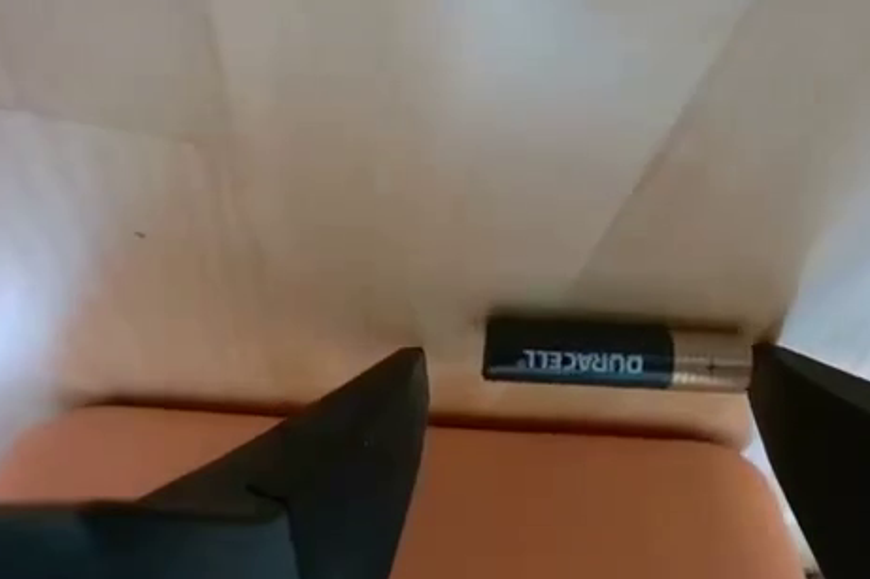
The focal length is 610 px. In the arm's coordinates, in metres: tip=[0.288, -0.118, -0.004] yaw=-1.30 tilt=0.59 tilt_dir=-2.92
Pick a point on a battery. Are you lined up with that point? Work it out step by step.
Battery: pixel (540, 349)
Spot straight below the gripper: (587, 369)
Error right in the picture ~ -0.008 m
Error up in the picture ~ 0.011 m
Picture right, in the arm's axes = (cos(yaw), sin(yaw)) = (cos(-1.30), sin(-1.30)) = (0.267, -0.964)
Picture up, in the arm's axes = (-sin(yaw), cos(yaw)) = (0.964, 0.267)
Move = error right * picture right + error up * picture up = -0.008 * (0.267, -0.964) + 0.011 * (0.964, 0.267) = (0.008, 0.011) m
New position = tip + move = (0.288, -0.118) + (0.008, 0.011) = (0.296, -0.107) m
Length of the move = sqrt(0.008**2 + 0.011**2) = 0.014 m
Lined up (within 0.02 m)? 0.014 < 0.02, so yes
